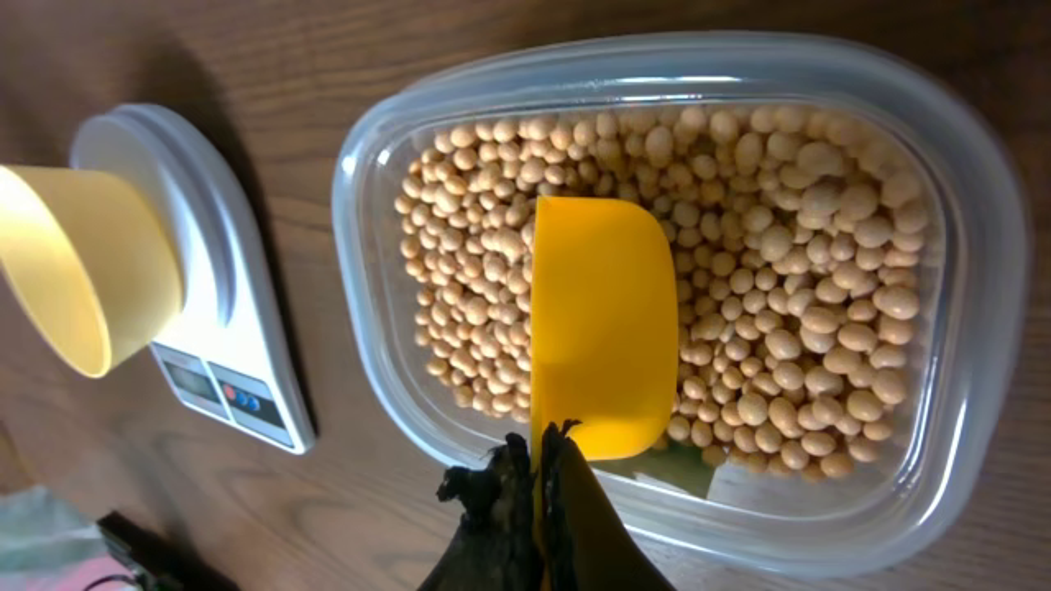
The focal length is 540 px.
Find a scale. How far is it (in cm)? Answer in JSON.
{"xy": [220, 345], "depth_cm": 33.5}
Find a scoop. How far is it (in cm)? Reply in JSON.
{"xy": [603, 271], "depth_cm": 11.7}
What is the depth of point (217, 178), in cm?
28.4
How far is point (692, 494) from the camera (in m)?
0.142
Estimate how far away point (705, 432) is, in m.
0.146
